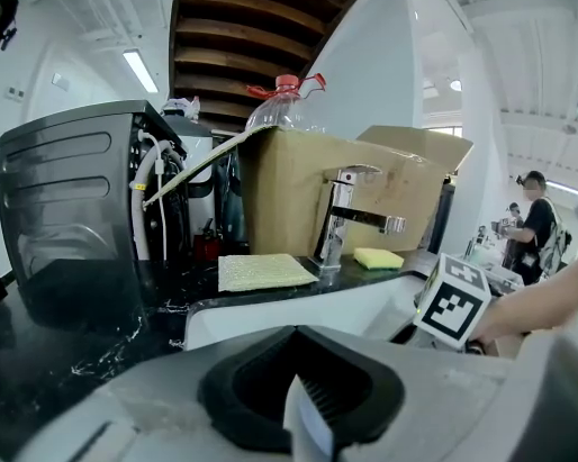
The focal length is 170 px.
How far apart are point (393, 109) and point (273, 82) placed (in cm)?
129.8

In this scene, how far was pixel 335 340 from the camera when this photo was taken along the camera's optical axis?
79 mm

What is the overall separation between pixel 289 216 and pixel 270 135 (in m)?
0.147

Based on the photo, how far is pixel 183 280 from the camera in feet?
0.640

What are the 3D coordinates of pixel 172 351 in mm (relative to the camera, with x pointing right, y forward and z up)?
(-92, 100, -94)

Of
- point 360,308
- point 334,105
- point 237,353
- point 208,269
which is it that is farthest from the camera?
point 334,105

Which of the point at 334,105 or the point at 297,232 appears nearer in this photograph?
the point at 297,232

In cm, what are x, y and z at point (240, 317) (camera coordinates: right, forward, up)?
(-6.2, 19.6, -11.0)

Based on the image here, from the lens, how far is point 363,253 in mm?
330

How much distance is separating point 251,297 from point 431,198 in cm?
55.9

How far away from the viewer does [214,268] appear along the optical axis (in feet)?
0.789

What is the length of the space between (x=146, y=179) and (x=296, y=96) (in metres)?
0.430

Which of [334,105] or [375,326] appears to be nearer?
[375,326]

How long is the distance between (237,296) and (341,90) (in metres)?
1.540

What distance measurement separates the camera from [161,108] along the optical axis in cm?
80.6

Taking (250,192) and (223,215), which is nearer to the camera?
(250,192)

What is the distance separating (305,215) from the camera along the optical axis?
31.3 centimetres

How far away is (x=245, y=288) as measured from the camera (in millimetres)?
190

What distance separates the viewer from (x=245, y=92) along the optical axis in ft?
4.712

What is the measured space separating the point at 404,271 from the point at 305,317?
0.791ft

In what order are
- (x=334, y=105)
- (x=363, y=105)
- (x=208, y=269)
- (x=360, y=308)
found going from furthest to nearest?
(x=334, y=105)
(x=363, y=105)
(x=360, y=308)
(x=208, y=269)

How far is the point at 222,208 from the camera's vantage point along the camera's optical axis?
135.8cm

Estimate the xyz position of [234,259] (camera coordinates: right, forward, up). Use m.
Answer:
(-0.082, 0.244, -0.042)
